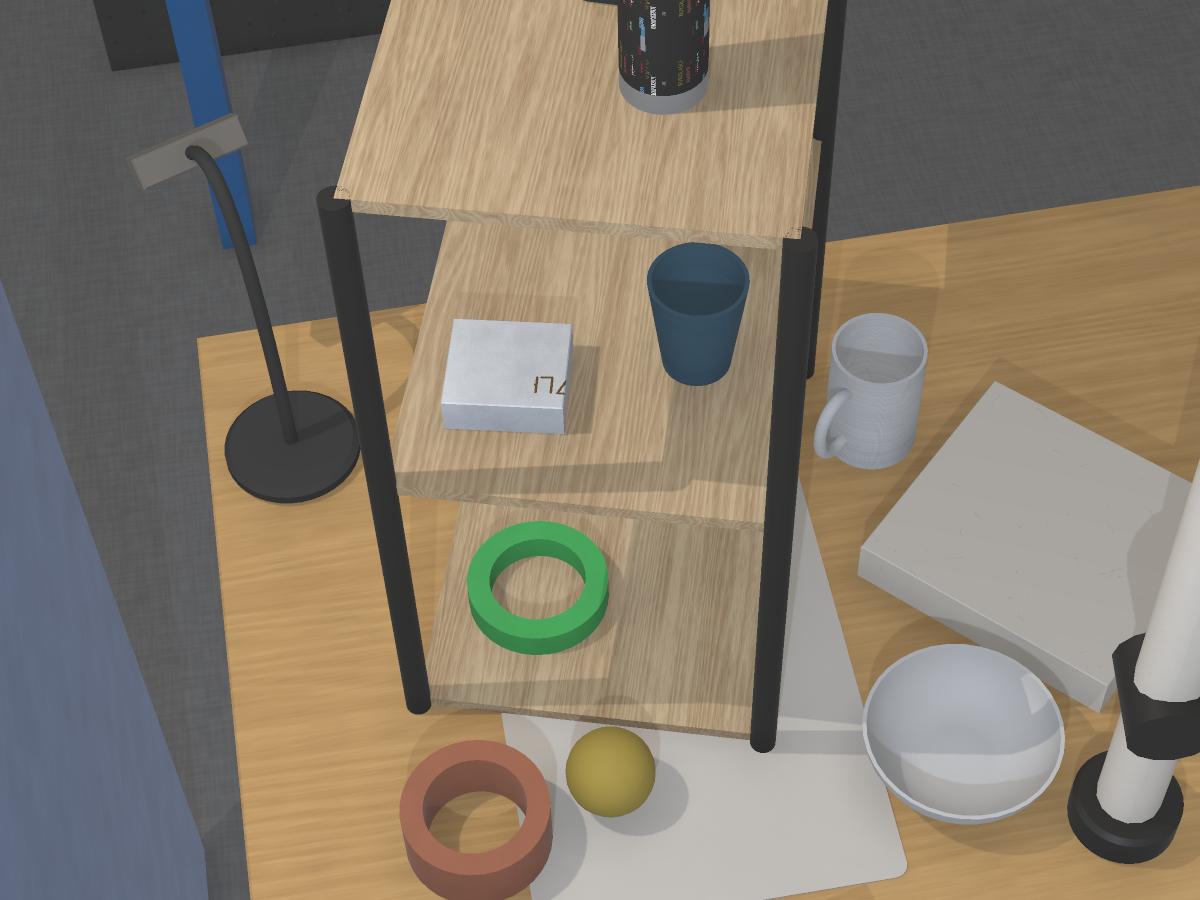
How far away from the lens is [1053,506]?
5.762ft

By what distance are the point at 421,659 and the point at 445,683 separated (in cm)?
6.6

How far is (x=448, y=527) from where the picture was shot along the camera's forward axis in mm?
1807

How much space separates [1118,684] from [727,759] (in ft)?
1.041

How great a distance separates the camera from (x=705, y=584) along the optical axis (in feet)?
5.755

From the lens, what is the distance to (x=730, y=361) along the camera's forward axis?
1522mm

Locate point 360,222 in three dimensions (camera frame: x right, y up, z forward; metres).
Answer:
(-0.360, 0.342, 3.308)

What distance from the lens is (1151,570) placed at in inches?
67.61

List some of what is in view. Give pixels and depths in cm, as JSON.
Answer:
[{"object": "box", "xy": [1033, 541], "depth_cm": 173.6}]

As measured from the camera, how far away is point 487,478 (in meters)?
1.478

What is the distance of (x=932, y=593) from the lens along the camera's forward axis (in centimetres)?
171.9

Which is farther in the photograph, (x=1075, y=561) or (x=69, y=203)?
(x=69, y=203)

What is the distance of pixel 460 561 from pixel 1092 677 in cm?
50.3

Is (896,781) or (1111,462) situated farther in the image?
(1111,462)

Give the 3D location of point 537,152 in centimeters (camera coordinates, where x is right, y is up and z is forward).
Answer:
(-3.6, 17.2, 127.5)

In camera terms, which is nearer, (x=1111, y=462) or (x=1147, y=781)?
(x=1147, y=781)

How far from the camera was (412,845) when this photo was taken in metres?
1.578

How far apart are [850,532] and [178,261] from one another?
5.661 feet
